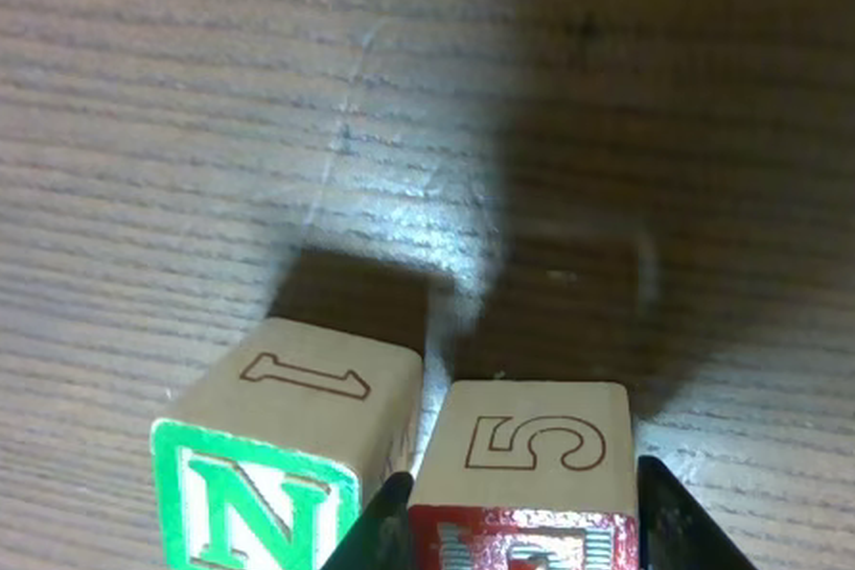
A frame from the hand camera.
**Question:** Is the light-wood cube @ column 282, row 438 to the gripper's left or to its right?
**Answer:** Left, I think.

